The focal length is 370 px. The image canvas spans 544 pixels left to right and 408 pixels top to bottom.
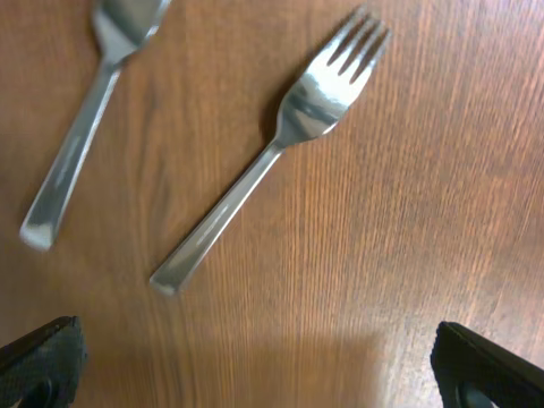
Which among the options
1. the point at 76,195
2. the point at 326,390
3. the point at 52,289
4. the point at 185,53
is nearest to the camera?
the point at 185,53

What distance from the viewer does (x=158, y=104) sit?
179mm

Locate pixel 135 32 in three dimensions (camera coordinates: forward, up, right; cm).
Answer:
(16.5, 7.9, -6.3)

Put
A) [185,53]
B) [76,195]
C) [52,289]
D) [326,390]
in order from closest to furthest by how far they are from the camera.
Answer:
[185,53], [76,195], [52,289], [326,390]

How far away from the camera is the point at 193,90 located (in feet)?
0.58

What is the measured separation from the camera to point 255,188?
0.20 metres

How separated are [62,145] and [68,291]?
0.310 feet

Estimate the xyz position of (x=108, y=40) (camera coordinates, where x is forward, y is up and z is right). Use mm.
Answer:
(164, 75, -75)

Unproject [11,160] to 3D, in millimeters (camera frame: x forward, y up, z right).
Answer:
(188, 23, -139)

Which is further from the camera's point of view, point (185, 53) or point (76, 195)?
point (76, 195)

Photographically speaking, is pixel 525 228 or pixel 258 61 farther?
pixel 525 228

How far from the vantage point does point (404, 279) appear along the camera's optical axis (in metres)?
0.22

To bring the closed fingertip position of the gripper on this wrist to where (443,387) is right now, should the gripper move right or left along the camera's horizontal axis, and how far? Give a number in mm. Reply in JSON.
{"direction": "right", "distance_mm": 47}

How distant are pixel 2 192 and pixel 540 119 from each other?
0.931 ft

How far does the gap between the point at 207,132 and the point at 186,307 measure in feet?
0.37

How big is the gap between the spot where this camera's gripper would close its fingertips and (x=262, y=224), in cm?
11.4

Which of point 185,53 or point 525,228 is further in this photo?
point 525,228

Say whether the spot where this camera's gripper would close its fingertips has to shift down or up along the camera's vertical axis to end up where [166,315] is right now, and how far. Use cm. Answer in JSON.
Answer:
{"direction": "down", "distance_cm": 3.6}

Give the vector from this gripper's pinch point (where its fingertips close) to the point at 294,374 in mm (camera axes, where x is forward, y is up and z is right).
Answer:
(157, -82, 20)

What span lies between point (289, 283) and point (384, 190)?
77 mm

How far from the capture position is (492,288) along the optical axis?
0.23m

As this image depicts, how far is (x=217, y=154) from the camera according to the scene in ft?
0.62

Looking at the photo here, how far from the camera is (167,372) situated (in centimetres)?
24.9

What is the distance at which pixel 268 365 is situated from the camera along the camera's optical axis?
0.25 meters

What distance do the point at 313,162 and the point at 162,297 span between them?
0.405ft

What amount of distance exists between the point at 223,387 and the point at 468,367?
8.30 inches

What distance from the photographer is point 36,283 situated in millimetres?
220
